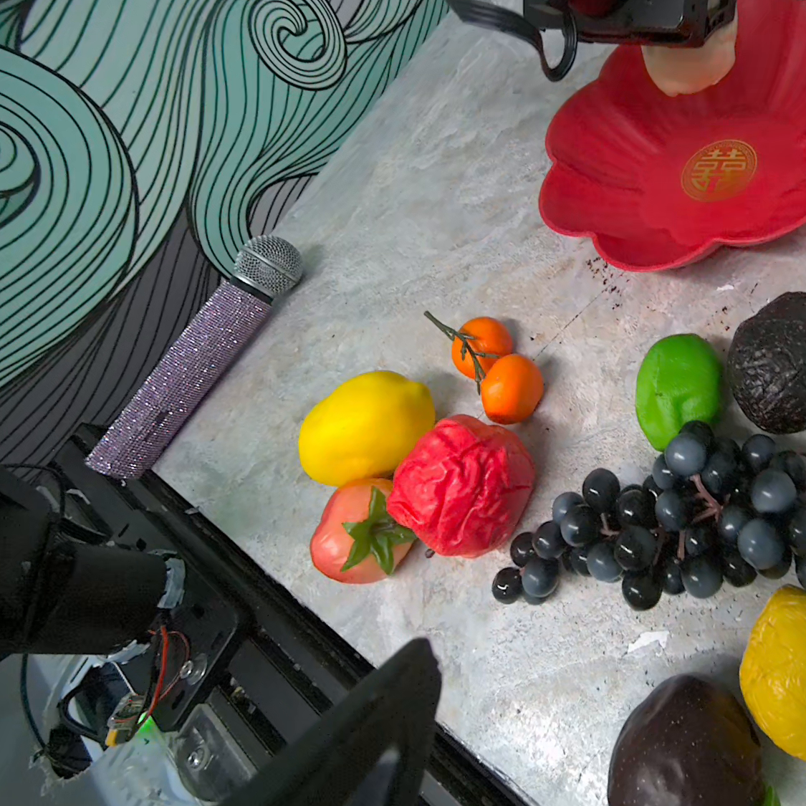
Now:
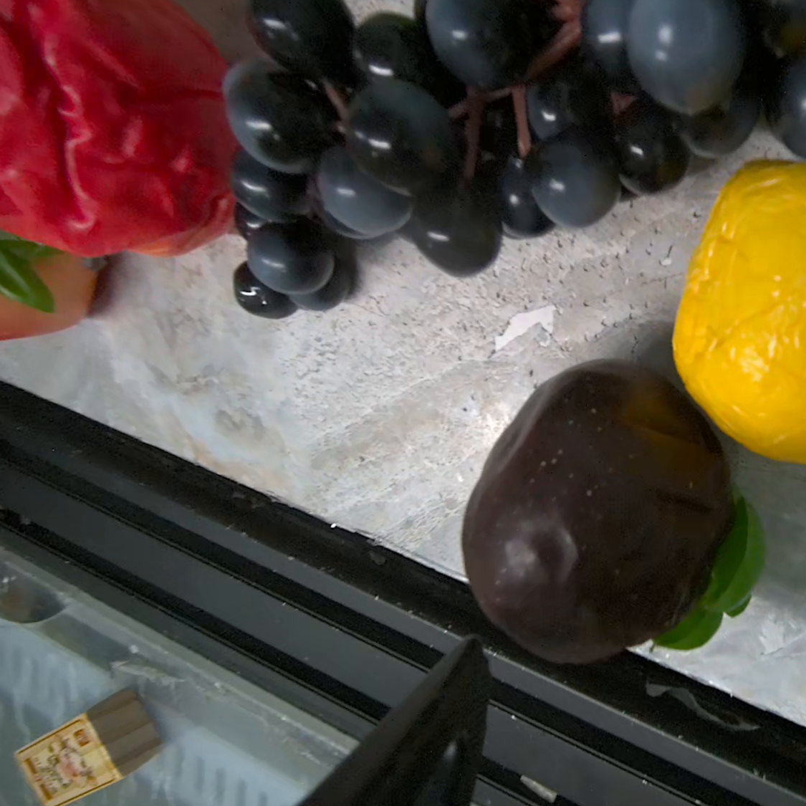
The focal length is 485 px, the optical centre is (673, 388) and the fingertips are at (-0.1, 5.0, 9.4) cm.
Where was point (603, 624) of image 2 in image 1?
out of view
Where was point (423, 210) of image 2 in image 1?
[629, 577]
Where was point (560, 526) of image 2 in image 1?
[675, 760]
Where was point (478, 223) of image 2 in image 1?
[654, 587]
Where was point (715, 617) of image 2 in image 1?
out of view
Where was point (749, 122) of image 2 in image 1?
[785, 569]
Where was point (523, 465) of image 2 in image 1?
[660, 722]
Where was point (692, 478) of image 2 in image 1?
[743, 753]
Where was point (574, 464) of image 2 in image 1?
[688, 725]
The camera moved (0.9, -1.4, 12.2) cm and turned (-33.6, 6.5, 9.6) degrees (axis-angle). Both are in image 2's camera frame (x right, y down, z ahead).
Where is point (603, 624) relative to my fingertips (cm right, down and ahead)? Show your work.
Same point in image 1: out of view, so can't triangulate
Depth ≈ 9.0 cm
Right of the camera ≈ -1.3 cm
Down from the camera ≈ 4.1 cm
Offset = (right, down, depth) - fingertips = (-1.3, 4.1, 9.0) - (-0.1, 5.0, 9.4) = (-1.2, -0.9, -0.4) cm
If I closed now, would that point be between the fingertips? maybe
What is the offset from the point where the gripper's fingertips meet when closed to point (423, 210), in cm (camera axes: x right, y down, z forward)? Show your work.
Same point in image 1: (629, 577)
Lens distortion: small
Corrected for the turn = (629, 577) rotated by (33.6, -6.5, -9.6) degrees = (582, 293)
Disparity in x = 582 - 423 = 159 px
Pixels from centre = 582 - 673 = -91 px
Depth = (focal length × move right - pixels from centre × move ahead) / disparity = (485 × 0.9 - (-91) × 12.2) / 159 = (436.5 - (-1110.2)) / 159 = 1546.7 / 159 = 9.7 cm
Right of the camera ≈ -5.1 cm
Down from the camera ≈ -3.4 cm
Offset = (right, down, depth) - fingertips = (-5.1, -3.4, 9.7) - (-0.1, 5.0, 9.4) = (-5.0, -8.4, 0.3) cm
If I closed now, would that point be between the fingertips? no
